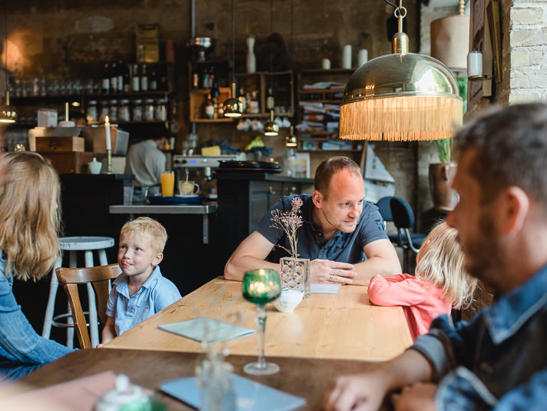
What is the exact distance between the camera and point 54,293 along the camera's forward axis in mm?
3312

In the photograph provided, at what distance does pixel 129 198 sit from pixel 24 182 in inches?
106

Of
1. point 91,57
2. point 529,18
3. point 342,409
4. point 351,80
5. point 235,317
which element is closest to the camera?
point 342,409

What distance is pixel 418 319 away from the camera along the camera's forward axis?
6.32 feet

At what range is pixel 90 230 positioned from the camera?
4.28 m

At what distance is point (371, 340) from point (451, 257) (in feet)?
1.96

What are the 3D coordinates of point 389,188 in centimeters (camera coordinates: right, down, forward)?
(165, -24, 730)

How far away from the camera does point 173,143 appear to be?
25.3 feet

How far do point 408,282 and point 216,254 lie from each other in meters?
2.24

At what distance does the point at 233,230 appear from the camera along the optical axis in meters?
3.89

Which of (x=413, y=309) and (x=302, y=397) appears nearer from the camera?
(x=302, y=397)

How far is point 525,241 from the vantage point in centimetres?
88

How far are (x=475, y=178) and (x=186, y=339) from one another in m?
0.92

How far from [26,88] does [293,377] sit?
320 inches

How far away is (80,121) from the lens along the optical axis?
7787mm

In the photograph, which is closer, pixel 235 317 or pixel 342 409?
pixel 342 409

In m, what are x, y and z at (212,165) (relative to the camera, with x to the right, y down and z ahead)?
(-0.84, -0.55, 6.97)

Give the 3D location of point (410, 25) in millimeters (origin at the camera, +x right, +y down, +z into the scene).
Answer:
(1935, -2533, 7239)

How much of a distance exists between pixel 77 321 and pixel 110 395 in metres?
1.30

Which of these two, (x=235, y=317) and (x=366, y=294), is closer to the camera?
(x=235, y=317)

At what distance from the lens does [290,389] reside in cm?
110

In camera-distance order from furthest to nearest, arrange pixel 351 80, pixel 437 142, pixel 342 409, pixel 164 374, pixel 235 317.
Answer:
pixel 437 142 > pixel 351 80 > pixel 235 317 > pixel 164 374 > pixel 342 409

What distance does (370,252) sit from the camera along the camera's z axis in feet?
8.31
